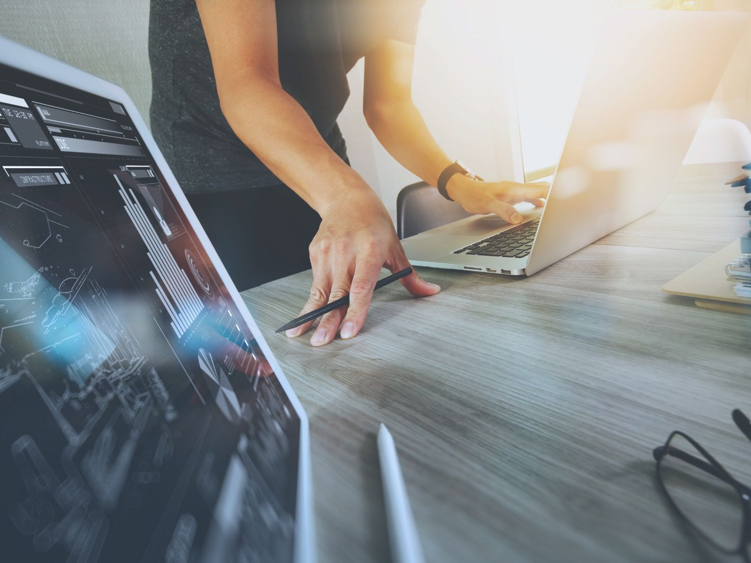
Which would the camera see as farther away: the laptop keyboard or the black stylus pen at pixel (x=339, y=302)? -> The laptop keyboard is deeper.
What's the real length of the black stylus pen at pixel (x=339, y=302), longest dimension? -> Somewhere around 0.14m.
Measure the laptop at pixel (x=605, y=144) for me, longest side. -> Around 0.37m long.
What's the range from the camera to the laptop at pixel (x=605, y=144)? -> Somewhere near 0.50m.
